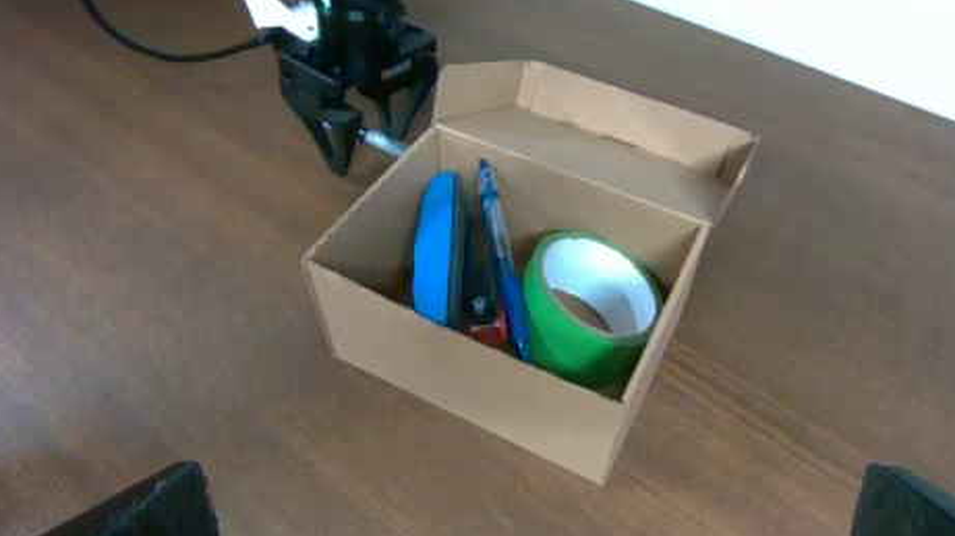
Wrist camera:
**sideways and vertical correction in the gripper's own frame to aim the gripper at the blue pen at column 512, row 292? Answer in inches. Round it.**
Go 1 in left and 5 in down.

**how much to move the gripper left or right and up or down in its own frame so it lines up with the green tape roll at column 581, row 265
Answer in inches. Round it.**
Shift 1 in right and 5 in down.

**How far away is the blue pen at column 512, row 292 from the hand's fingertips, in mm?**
302 mm away.

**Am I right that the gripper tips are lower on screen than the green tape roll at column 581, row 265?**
Yes.

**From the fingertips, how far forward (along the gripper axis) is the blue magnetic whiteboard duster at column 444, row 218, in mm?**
Approx. 322 mm.

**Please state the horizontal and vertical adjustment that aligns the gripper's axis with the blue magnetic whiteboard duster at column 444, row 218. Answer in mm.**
Go 63 mm left and 87 mm down.

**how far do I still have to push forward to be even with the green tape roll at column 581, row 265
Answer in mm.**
I'd say 325 mm.

